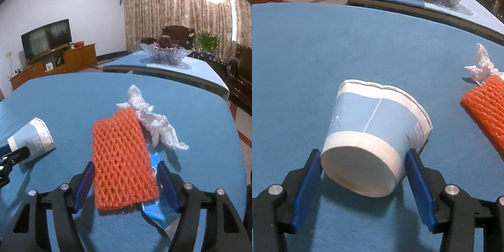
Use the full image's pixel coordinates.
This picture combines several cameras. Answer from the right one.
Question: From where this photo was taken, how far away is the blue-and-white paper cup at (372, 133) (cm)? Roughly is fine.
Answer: 11 centimetres.

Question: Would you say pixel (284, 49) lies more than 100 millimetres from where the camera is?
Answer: Yes.

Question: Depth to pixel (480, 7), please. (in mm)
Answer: 685 millimetres.

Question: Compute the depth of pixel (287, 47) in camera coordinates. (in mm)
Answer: 241 millimetres.

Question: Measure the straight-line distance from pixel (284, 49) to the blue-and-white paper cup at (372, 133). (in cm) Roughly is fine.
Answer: 22 centimetres.

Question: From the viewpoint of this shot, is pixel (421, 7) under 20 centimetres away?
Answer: No.

